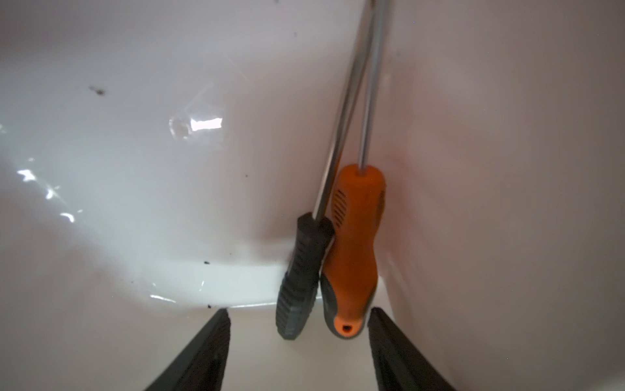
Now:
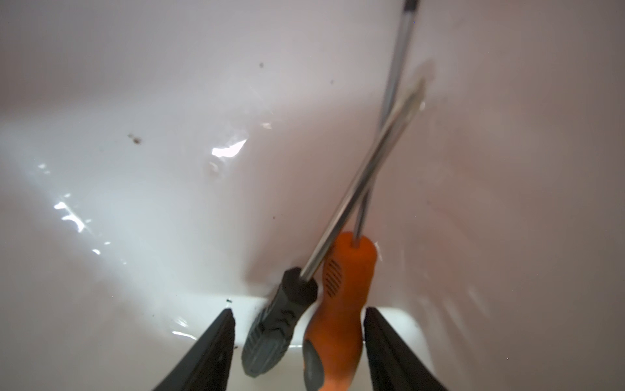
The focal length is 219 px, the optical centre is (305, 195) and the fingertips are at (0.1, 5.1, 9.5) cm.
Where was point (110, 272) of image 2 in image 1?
[84, 238]
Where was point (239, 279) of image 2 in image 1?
[224, 245]
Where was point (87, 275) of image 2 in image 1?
[59, 240]
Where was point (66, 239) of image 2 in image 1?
[32, 204]
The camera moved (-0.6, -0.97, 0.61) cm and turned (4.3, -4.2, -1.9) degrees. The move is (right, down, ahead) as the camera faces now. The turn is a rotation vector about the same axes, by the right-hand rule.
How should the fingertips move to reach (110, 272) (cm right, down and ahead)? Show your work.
In image 1: (84, 238)
Lens distortion: small, but non-square pixels can throw off triangulation
Estimated depth ≈ 9.6 cm
Right of the camera ≈ -8.5 cm
Down from the camera ≈ 3.2 cm
From the fingertips = (right, down, depth) - fingertips = (-8.5, 3.2, 9.6) - (0.1, 5.1, 9.5) = (-8.6, -1.9, 0.1) cm
Between the fingers? no
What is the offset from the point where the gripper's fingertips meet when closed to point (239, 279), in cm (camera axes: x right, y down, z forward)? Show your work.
In image 1: (224, 245)
Lens distortion: small, but non-square pixels can throw off triangulation
Estimated depth ≈ 10.9 cm
Right of the camera ≈ -3.3 cm
Down from the camera ≈ 3.9 cm
From the fingertips = (right, down, depth) - fingertips = (-3.3, 3.9, 10.9) - (0.1, 5.1, 9.5) = (-3.4, -1.2, 1.4) cm
Between the fingers? no
